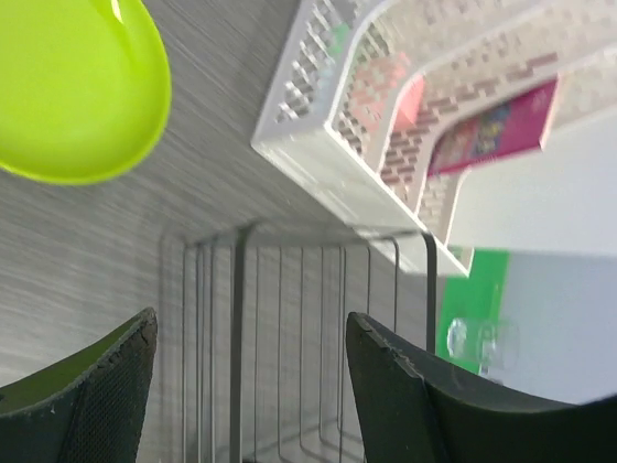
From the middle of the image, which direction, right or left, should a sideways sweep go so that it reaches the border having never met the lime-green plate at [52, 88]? right
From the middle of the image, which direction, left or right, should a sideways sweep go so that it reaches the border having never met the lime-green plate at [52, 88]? right
